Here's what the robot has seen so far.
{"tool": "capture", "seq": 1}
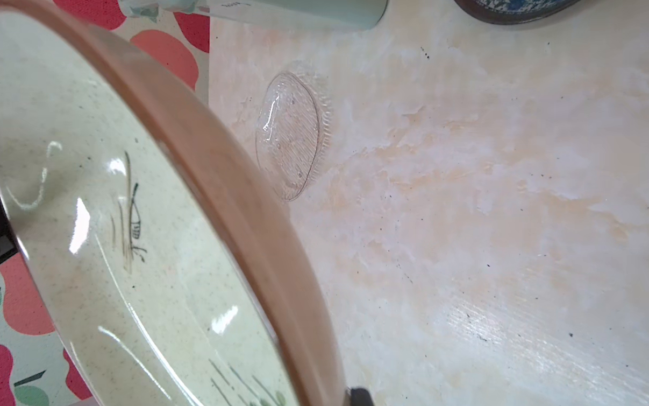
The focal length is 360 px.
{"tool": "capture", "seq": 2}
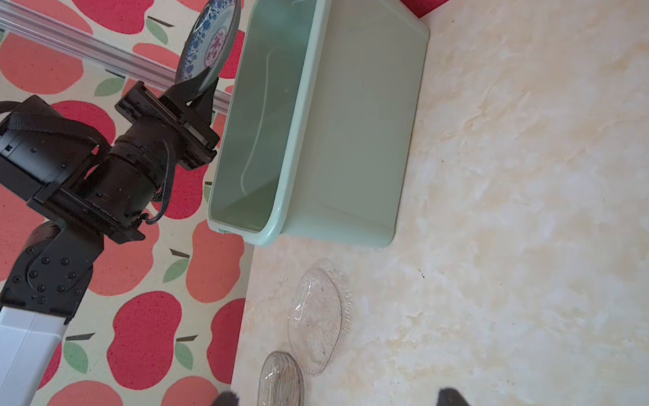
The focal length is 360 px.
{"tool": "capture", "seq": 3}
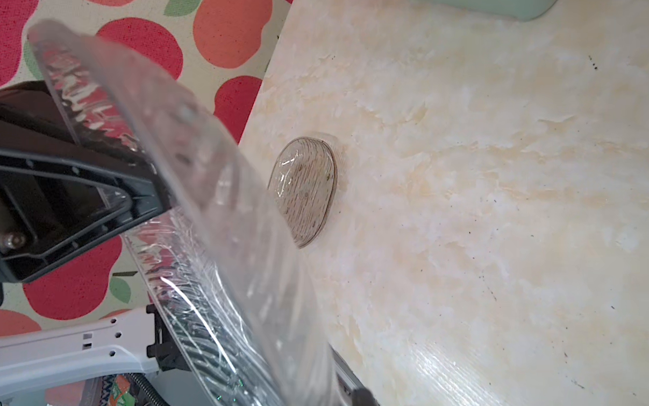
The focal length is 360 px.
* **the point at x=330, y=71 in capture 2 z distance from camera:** 15.8 inches.
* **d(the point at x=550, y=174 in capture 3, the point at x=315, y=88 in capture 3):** 14.0 inches.
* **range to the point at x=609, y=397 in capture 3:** 9.4 inches.
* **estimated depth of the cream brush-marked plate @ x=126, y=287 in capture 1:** 6.7 inches.
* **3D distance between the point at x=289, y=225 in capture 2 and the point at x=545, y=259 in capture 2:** 9.8 inches.
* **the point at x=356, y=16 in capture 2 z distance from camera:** 16.7 inches.
